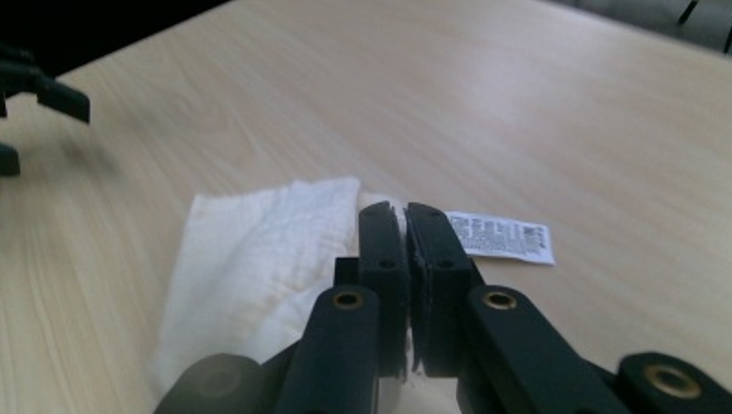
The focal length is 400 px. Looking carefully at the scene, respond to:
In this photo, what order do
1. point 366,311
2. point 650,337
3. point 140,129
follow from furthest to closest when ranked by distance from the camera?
point 140,129, point 650,337, point 366,311

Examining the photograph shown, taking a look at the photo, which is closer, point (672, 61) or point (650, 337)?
point (650, 337)

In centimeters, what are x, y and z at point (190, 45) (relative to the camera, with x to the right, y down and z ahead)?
(-20.2, -18.6, 45.8)

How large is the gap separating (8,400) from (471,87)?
37.6cm

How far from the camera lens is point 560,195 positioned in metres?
0.259

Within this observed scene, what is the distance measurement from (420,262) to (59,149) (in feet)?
1.345

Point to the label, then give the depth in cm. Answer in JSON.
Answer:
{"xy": [501, 236], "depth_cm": 24.6}

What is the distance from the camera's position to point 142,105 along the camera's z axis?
390 mm

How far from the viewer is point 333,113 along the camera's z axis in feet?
1.123

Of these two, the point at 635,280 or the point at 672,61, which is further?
the point at 672,61

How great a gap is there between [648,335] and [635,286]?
0.091 feet

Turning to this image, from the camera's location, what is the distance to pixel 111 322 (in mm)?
240

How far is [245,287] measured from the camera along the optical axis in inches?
9.38

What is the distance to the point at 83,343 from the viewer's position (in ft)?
0.765

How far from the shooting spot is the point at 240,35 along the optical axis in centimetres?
45.5

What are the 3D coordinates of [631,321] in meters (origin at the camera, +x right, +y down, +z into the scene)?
(0.137, 0.059, 0.204)

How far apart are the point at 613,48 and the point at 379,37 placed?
21.5cm

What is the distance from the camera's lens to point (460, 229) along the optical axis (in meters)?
0.253
